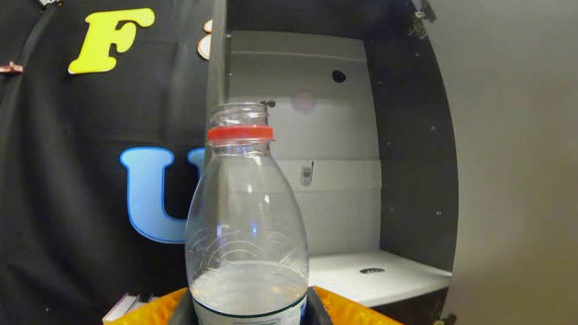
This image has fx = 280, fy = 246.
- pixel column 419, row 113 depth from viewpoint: 479 mm
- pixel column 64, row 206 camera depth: 602 mm
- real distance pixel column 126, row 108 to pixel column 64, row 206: 391 mm
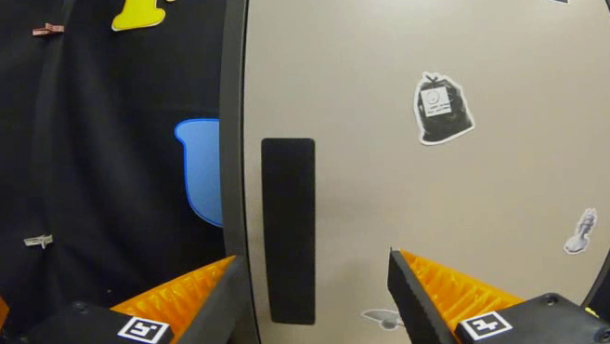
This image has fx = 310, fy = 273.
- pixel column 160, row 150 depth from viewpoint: 561 mm
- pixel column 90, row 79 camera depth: 584 mm
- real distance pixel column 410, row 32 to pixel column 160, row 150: 541 mm
